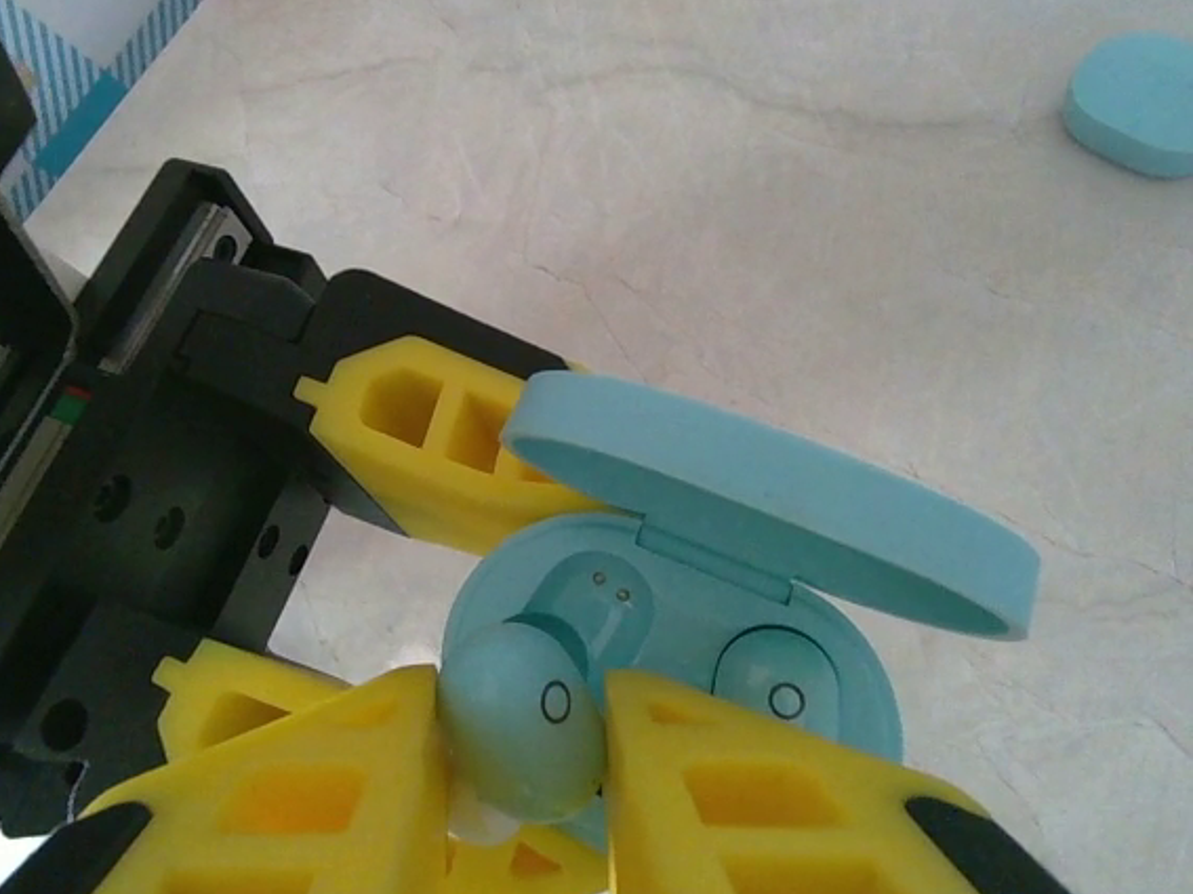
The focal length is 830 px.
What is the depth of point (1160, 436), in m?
0.292
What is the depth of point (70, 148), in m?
0.613
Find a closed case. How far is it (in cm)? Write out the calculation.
Position in the image: (1135, 104)
Endpoints: (1126, 34), (1126, 169)
Span in pixels = 169 - 34 = 135 px
Physical span ~ 5.0 cm
Depth = focal length * physical span / span in pixels = 830 * 5.0 / 135 = 30.7 cm
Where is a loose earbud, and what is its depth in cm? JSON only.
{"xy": [520, 693], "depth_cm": 8.1}
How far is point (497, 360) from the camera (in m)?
0.119
